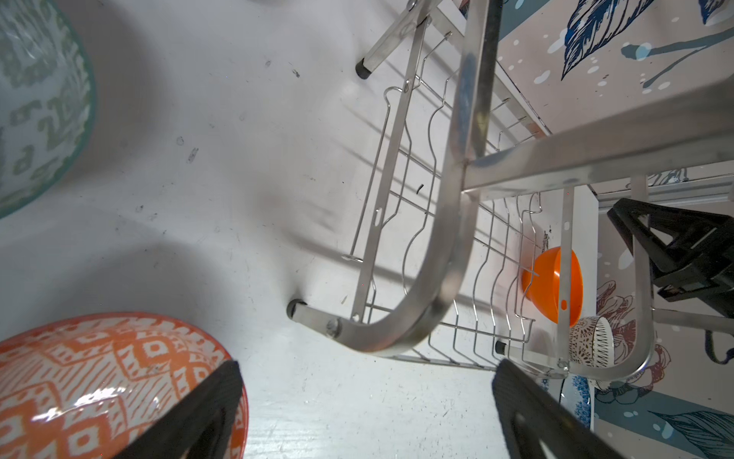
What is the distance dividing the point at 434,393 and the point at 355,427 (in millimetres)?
104

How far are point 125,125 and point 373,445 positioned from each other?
30.4cm

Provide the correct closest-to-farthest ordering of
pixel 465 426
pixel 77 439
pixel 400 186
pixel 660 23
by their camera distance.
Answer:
pixel 77 439
pixel 400 186
pixel 465 426
pixel 660 23

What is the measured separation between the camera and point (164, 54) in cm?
17.2

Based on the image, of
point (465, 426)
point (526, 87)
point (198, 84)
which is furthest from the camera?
point (526, 87)

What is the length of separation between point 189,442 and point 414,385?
249 mm

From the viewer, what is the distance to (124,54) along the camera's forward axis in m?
0.161

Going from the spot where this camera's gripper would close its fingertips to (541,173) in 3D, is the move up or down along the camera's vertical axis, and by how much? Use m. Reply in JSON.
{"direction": "up", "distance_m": 0.067}

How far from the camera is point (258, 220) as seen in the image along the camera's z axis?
0.650 ft

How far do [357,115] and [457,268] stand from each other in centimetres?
20.0

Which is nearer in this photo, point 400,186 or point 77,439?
point 77,439

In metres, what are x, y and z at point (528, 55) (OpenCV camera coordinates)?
(0.289, -0.281, 0.458)

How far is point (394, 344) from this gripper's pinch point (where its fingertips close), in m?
0.021

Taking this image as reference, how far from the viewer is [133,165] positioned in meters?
0.159

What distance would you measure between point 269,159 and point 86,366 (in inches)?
6.14

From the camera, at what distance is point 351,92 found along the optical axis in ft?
0.843

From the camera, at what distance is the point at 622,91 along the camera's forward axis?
1.556 ft

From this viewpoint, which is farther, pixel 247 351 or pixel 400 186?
pixel 400 186

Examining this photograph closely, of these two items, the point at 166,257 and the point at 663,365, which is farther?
the point at 663,365

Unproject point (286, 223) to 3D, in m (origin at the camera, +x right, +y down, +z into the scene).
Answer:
(-0.065, -0.001, 0.210)

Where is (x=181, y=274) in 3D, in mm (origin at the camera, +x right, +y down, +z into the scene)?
(-121, 31, 168)

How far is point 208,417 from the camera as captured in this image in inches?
2.99

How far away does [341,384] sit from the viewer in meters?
0.226

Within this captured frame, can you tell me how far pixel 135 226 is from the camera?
0.158 metres

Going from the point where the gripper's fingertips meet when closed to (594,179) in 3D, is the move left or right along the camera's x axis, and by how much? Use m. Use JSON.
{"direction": "right", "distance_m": 0.080}

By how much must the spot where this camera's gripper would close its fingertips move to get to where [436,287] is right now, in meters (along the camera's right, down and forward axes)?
(0.028, -0.028, 0.007)

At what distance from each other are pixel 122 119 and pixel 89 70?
0.056 meters
